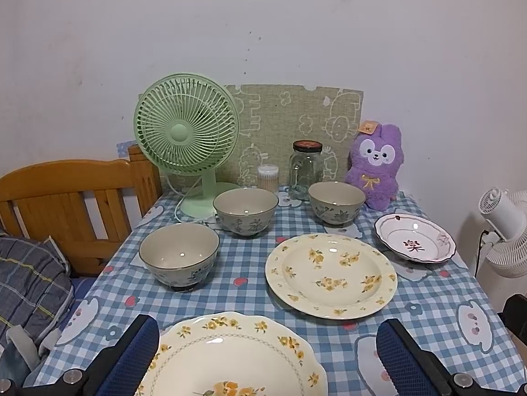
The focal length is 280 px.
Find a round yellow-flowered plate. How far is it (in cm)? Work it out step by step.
Position in the image: (331, 274)
Edge pixels: (264, 269), (397, 284)
Span in pixels = sqrt((397 - 264)**2 + (284 - 269)**2) = 134 px
Actual span ~ 20.4 cm
Depth = focal length * actual span / span in pixels = 280 * 20.4 / 134 = 42.6 cm
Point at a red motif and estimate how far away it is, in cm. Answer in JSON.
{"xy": [415, 243], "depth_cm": 52.8}
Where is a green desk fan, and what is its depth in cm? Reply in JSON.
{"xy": [187, 138], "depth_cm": 49.0}
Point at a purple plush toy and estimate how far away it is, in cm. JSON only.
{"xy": [376, 168], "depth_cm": 62.5}
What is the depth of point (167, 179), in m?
0.78
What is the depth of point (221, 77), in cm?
61.9
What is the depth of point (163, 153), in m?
0.51
